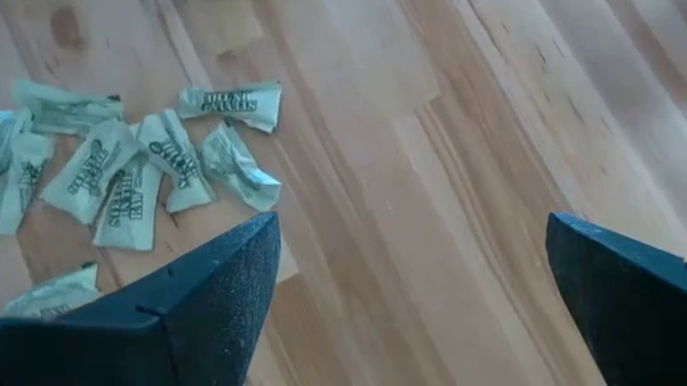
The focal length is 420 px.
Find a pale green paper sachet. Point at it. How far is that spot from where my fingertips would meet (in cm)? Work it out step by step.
Where the fingertips would meet: at (420, 227), depth ≈ 10.9 cm
Pale green paper sachet: at (228, 163), depth ≈ 24.2 cm
Ahead = object depth − fingertip depth = 24.2 − 10.9 = 13.3 cm
Right of the fingertips ≈ -9.9 cm
Down from the fingertips ≈ -1.5 cm
Straight-line distance = √(ahead² + right² + down²) = √(13.3² + (-9.9)² + (-1.5)²) = 16.6 cm
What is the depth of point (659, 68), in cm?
28.4
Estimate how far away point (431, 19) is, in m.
0.279
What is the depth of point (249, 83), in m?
0.259
